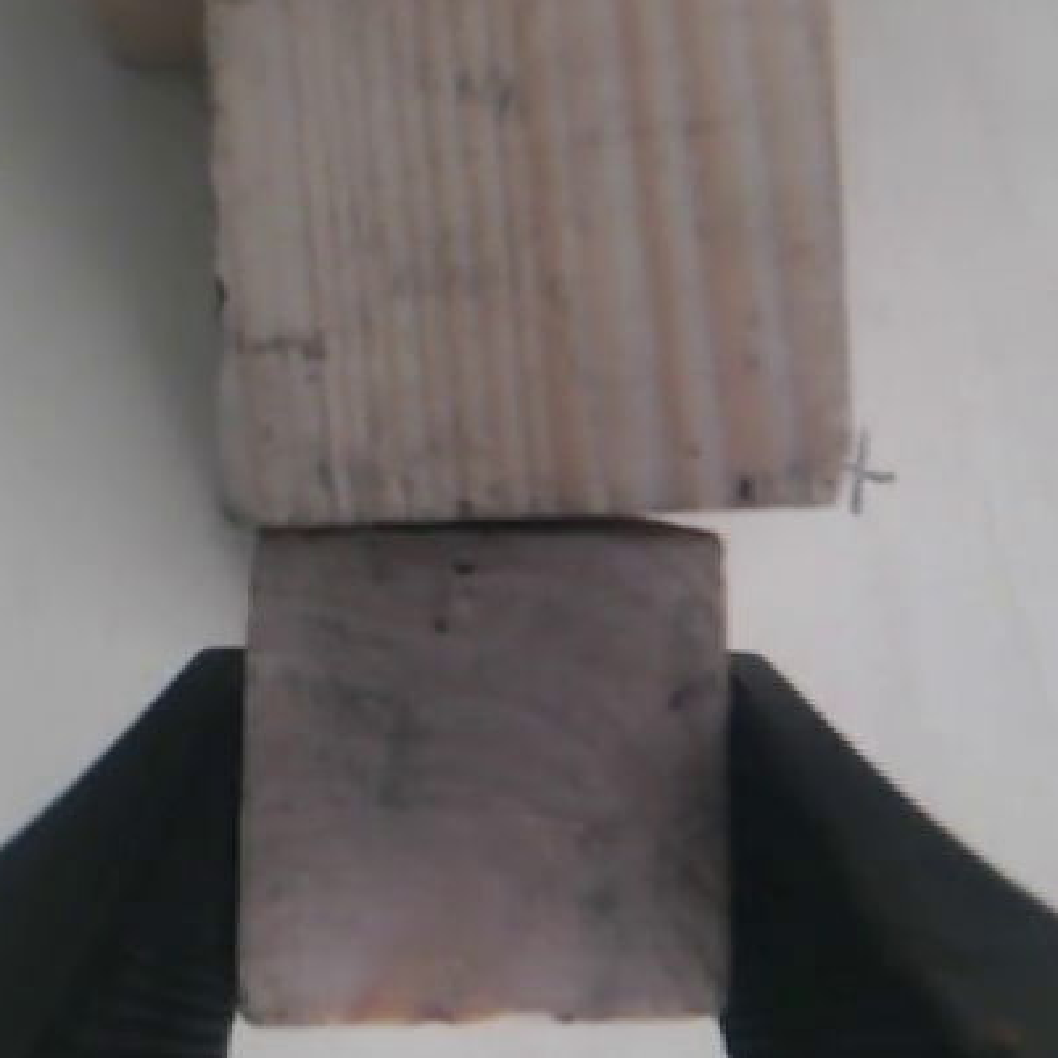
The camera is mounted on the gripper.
In the real world, how wide is the smallest cube?
35 millimeters.
